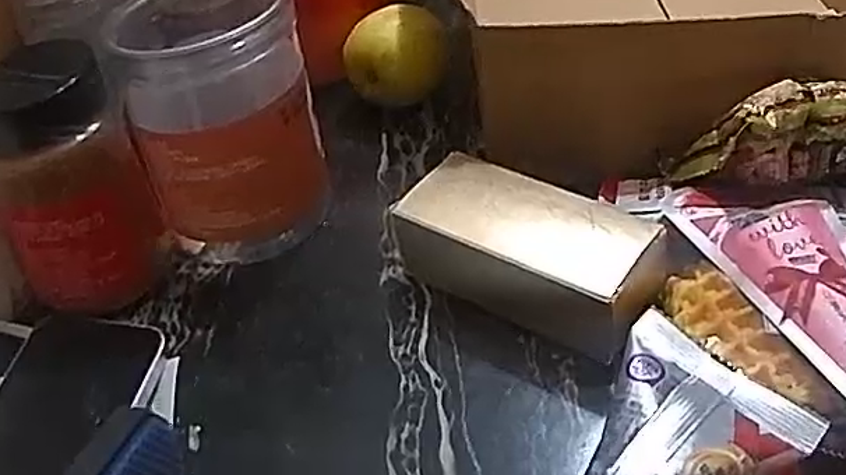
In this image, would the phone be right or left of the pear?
Left.

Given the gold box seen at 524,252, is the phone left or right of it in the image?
Left.

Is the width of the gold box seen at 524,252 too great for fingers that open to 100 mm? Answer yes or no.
No.

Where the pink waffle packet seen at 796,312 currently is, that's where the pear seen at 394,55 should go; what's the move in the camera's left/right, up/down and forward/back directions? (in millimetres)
Right: 160 mm, down: 107 mm and back: 149 mm.

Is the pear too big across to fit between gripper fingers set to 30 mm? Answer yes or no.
Yes.

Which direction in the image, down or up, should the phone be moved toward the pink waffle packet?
Up.

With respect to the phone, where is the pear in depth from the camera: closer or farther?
Farther.

